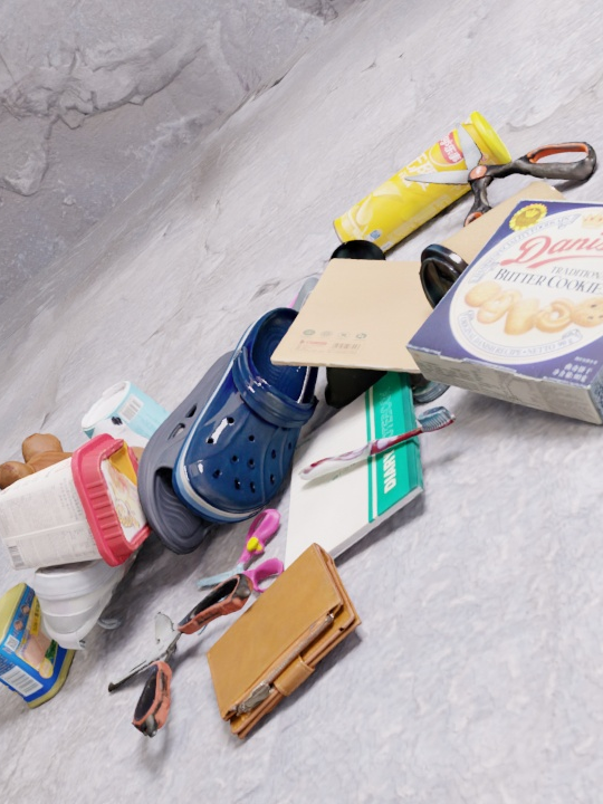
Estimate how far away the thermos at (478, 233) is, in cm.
94.1
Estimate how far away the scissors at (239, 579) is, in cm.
92.5
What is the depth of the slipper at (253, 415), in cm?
98.6
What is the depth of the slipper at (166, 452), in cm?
105.6
